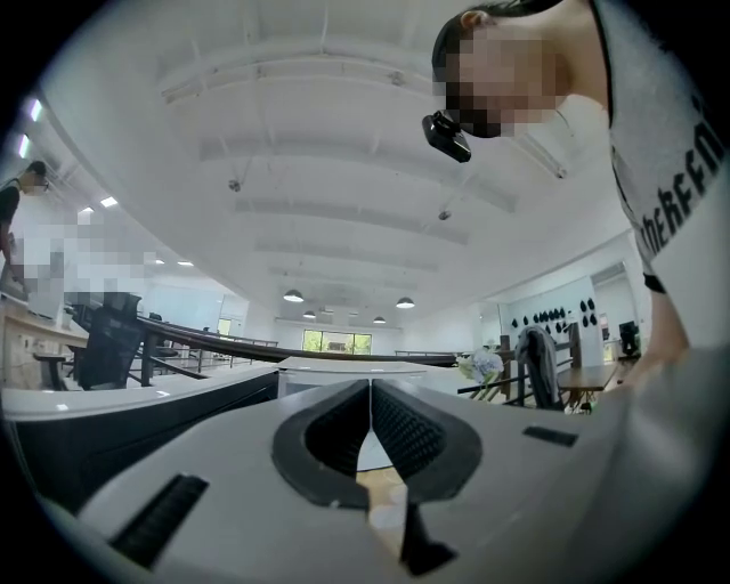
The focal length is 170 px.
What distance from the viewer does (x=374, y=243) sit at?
4206 millimetres

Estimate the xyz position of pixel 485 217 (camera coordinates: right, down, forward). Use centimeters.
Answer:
(251.1, -158.2, 305.1)

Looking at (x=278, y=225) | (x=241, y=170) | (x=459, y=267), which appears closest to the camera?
(x=241, y=170)

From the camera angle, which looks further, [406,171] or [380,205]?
[380,205]

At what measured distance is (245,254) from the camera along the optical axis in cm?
409.2

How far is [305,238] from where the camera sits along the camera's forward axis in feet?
13.486

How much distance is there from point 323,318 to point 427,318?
3.742m

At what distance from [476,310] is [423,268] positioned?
6.162 ft

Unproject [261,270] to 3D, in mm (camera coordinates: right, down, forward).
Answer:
(-3290, -658, 4885)

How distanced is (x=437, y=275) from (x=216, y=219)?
6095mm

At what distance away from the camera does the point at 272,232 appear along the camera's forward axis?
12.456 ft

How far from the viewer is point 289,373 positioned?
0.993 ft

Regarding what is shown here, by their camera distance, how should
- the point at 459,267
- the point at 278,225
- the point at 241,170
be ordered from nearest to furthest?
the point at 241,170 < the point at 278,225 < the point at 459,267

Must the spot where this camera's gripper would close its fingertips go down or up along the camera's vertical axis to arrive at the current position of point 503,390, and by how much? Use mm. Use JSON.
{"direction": "down", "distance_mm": 1885}

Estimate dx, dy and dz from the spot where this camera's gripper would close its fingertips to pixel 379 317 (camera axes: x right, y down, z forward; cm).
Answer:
(46.0, 91.3, 621.9)

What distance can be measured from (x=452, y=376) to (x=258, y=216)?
4383mm

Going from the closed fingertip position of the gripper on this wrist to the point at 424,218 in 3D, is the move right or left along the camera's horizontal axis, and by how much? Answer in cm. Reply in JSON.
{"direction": "right", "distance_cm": 123.3}

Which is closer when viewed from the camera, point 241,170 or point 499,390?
point 241,170

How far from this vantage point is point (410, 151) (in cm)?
204.7

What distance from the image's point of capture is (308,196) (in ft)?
9.884

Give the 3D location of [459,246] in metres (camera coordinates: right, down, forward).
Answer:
(2.358, -1.148, 4.007)

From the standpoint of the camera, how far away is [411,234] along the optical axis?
3.793m

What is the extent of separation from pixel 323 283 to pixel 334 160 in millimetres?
3950

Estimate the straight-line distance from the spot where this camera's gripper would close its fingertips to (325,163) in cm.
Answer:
313.4

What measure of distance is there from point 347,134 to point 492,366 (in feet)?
9.389

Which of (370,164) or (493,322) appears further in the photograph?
(493,322)

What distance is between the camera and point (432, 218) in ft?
11.042
